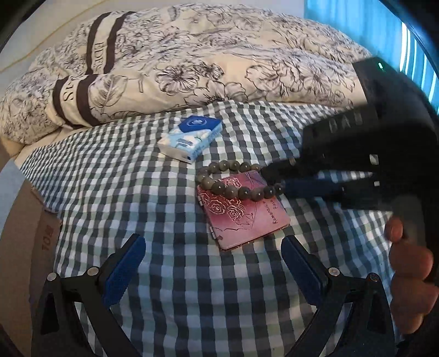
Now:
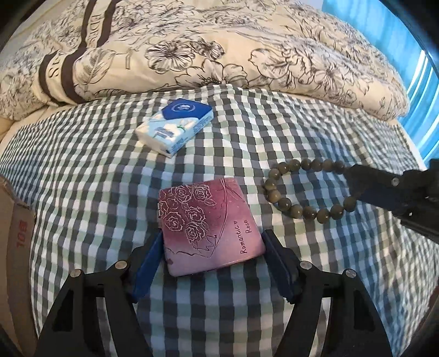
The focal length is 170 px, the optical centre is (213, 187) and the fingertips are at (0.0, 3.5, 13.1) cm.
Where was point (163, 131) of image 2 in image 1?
[183, 141]
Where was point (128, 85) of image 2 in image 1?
[143, 107]
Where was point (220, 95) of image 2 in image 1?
[225, 110]
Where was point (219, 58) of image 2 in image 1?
[220, 78]
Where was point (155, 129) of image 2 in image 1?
[176, 140]
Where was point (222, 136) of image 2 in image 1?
[232, 143]
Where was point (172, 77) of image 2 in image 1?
[182, 98]
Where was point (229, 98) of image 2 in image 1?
[233, 112]
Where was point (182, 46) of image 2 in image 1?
[186, 70]
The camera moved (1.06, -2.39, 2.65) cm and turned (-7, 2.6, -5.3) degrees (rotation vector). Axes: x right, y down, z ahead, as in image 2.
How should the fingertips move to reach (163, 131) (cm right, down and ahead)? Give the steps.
In image 1: (183, 141)
Lens distortion: too large to triangulate
Depth by eye: about 14.8 cm
Right of the camera: about -4.7 cm
Down from the camera: about -5.3 cm
Offset = (right, down, depth) - fingertips = (-4.7, -5.3, 14.8) - (0.0, 3.5, 13.1) = (-4.7, -8.8, 1.7) cm
Would closing now pinch that exact spot? no
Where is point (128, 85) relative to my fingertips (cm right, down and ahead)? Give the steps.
In image 1: (143, 107)
Lens distortion: too large to triangulate
Depth by eye: about 19.6 cm
Right of the camera: about -12.6 cm
Down from the camera: about -15.2 cm
Offset = (right, down, depth) - fingertips = (-12.6, -15.2, 19.6) - (0.0, 3.5, 13.1) = (-12.6, -18.7, 6.5) cm
Would closing now pinch that exact spot? no
